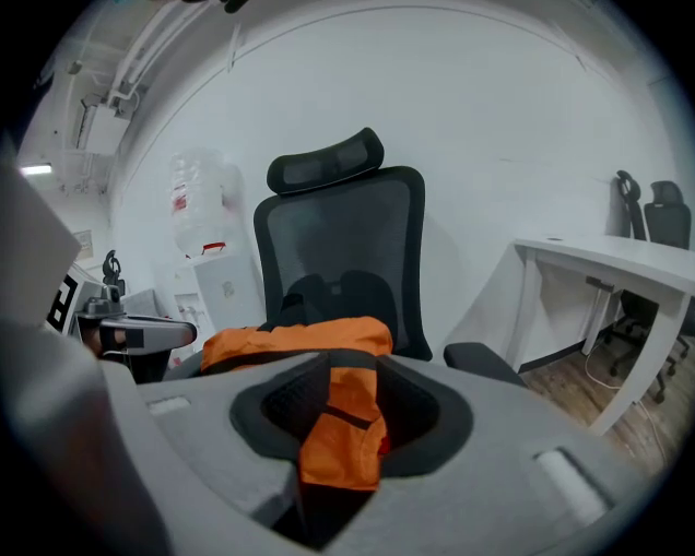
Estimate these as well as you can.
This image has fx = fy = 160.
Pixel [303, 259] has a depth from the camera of 49 centimetres.
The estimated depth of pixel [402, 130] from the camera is 46 centimetres.
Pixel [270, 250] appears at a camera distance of 52 centimetres.
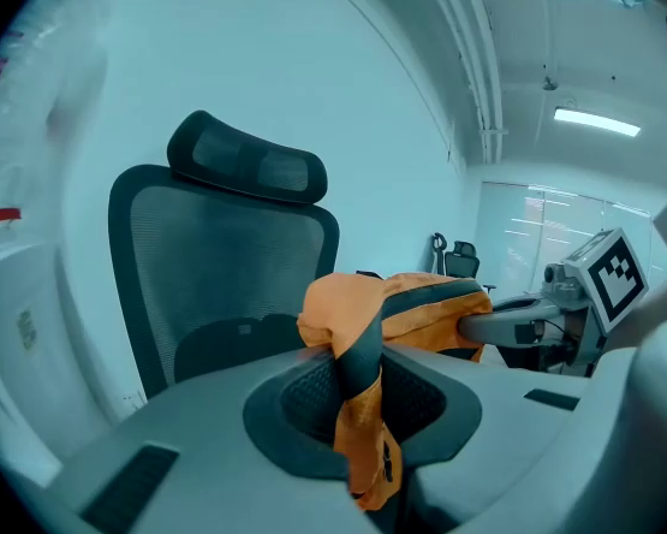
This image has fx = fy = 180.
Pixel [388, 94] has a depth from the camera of 75 centimetres.
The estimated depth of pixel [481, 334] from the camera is 14 centimetres.
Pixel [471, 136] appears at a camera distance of 215 centimetres.
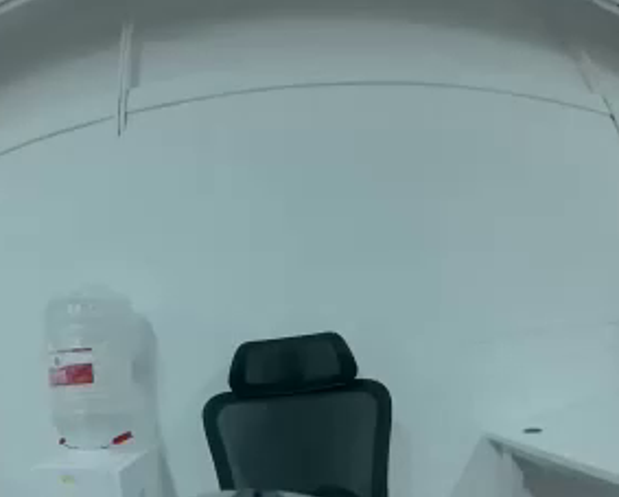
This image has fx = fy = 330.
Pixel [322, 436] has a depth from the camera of 82 centimetres.
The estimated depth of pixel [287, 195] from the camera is 121 centimetres.
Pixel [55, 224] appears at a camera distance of 110 centimetres.
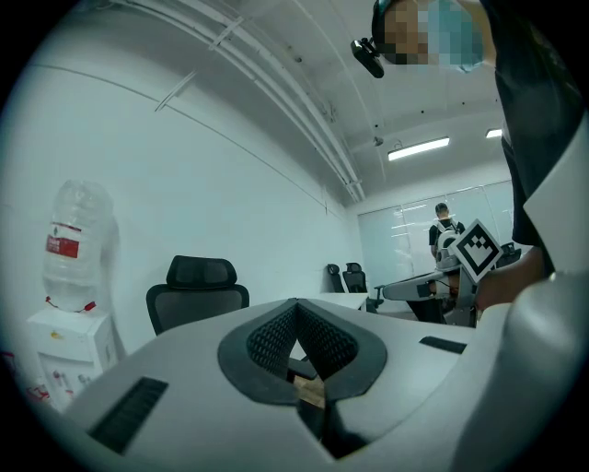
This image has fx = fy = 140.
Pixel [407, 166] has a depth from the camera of 281 centimetres.
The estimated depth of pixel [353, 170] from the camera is 261 centimetres.
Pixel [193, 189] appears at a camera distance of 76 centimetres.
